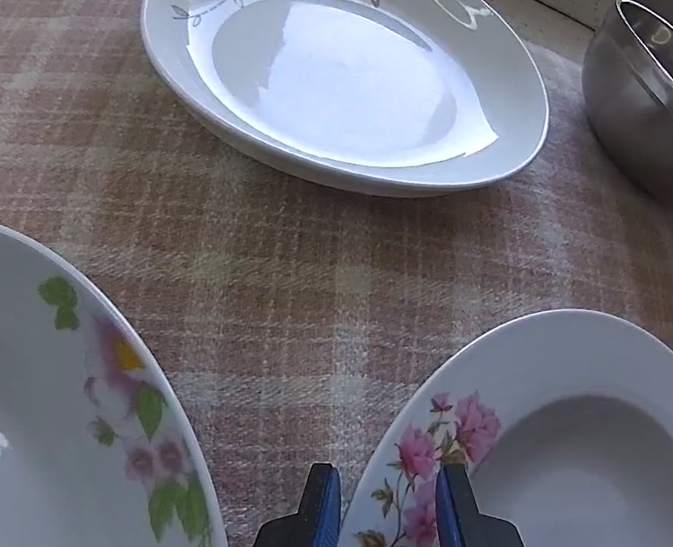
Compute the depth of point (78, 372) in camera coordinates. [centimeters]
11.1 centimeters
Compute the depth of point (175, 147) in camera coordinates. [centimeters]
17.3 centimeters
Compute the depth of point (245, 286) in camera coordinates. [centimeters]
15.9 centimeters
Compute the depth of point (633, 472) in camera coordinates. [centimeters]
15.8 centimeters
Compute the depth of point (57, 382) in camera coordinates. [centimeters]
11.2 centimeters
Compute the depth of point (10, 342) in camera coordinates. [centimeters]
11.2 centimeters
